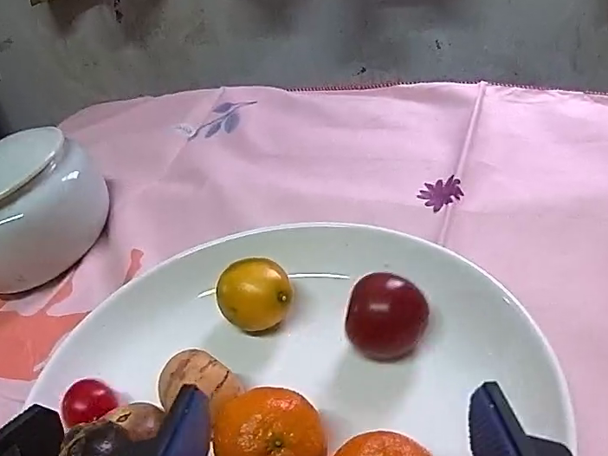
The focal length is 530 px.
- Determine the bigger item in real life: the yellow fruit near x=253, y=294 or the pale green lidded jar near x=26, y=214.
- The pale green lidded jar
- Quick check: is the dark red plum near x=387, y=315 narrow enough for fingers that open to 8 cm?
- Yes
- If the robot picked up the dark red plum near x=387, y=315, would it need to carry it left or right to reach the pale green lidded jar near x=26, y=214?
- Left
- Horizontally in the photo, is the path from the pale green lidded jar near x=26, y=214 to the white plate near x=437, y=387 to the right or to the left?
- Right
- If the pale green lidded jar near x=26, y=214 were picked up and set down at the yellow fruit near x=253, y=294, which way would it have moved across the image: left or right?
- Right
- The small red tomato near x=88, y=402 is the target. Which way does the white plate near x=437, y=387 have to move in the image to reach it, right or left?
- Left
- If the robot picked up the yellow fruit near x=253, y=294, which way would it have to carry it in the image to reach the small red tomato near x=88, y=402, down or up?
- Down
